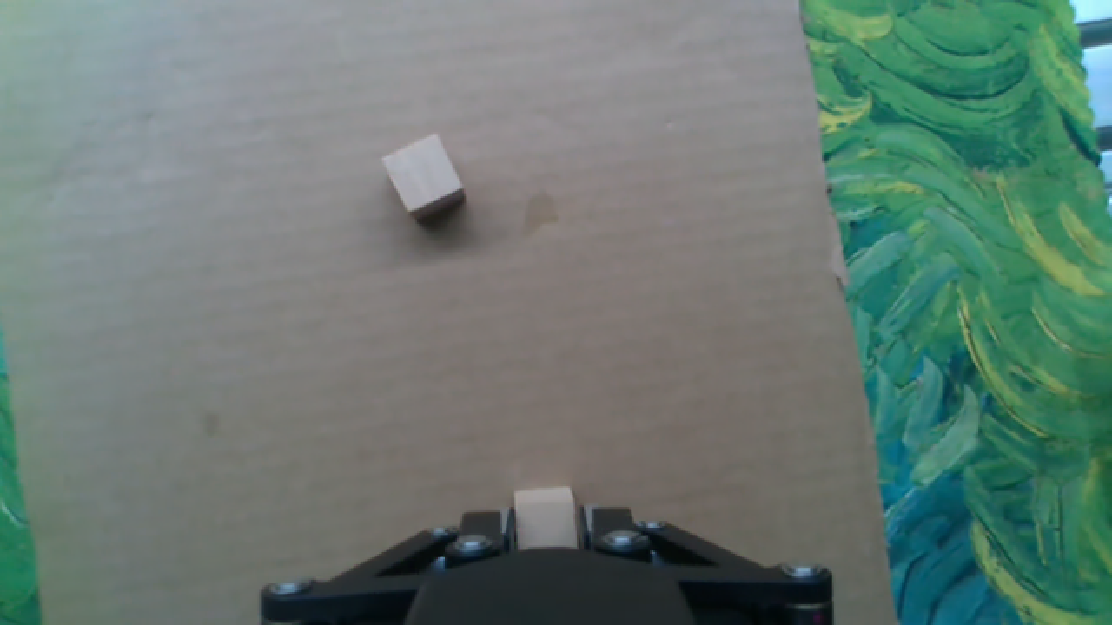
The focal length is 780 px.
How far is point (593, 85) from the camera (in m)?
0.28
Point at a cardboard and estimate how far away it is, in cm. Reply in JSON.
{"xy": [310, 370], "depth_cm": 26.8}
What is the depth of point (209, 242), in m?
0.27
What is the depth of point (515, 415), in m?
0.27
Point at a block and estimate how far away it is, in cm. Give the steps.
Pixel: (419, 165)
Opposite edges: (398, 191), (453, 165)
Apparent size = sqrt((453 - 398)**2 + (191 - 165)**2) = 61 px
Physical size ~ 2.0 cm
Depth = focal length * physical size / apparent size = 780 * 2.0 / 61 = 25.6 cm
